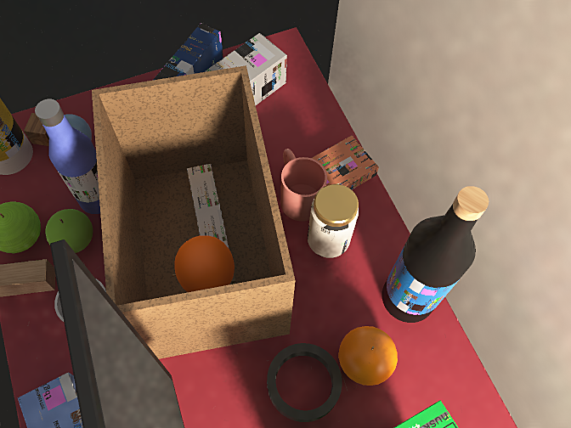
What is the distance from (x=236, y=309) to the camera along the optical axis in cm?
66.9

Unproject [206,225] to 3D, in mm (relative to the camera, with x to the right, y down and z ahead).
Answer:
(-109, 16, 794)

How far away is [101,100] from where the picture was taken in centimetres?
73.7

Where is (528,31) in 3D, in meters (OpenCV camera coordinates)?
(0.259, -0.194, 0.631)

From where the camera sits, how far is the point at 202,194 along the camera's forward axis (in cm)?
81.6

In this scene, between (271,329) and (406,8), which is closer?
(271,329)

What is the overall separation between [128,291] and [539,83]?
0.523m

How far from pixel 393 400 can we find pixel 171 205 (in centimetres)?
43.3

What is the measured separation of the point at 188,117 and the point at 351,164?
0.877ft

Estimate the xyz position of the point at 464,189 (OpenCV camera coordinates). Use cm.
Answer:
(17.6, -2.4, 58.1)

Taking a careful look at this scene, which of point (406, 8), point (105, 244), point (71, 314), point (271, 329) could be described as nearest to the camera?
point (71, 314)

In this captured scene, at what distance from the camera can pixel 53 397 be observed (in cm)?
74.3

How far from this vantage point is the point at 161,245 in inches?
34.23

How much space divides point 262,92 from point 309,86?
0.091 metres

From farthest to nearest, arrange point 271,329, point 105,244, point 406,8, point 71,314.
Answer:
point 406,8 > point 271,329 > point 105,244 > point 71,314

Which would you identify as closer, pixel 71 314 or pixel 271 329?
pixel 71 314

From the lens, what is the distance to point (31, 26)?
77.44 inches

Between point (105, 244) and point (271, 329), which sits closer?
point (105, 244)

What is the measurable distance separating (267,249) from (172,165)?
0.683 ft

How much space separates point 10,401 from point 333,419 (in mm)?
1009

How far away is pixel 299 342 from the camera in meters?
0.812

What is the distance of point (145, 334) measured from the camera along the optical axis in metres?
0.684

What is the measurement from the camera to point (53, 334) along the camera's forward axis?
2.653ft
